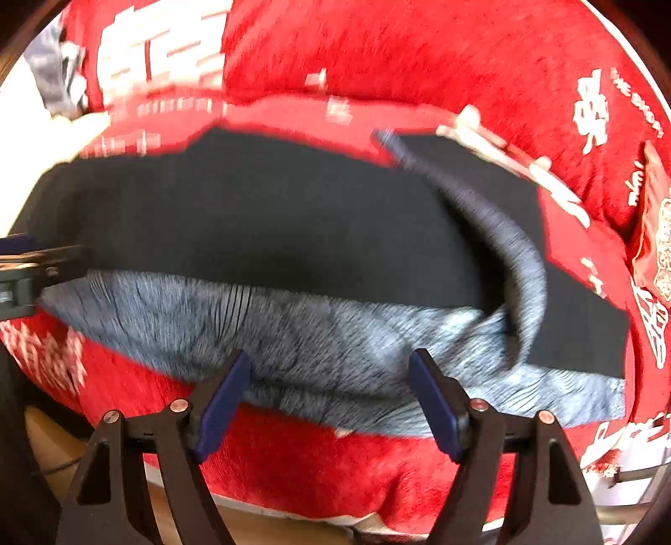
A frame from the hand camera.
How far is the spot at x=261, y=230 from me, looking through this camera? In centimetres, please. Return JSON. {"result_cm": 14.6}
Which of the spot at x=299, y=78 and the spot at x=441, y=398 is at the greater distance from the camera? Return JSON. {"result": "spot at x=299, y=78"}
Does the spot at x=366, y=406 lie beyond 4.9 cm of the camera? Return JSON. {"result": true}
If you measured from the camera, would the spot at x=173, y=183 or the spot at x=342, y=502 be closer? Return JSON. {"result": "spot at x=342, y=502"}
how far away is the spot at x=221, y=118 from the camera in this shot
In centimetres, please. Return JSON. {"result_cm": 32.1}
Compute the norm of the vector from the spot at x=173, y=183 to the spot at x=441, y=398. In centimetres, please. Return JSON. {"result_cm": 21.2}
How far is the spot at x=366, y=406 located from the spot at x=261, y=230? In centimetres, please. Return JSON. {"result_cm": 11.3}
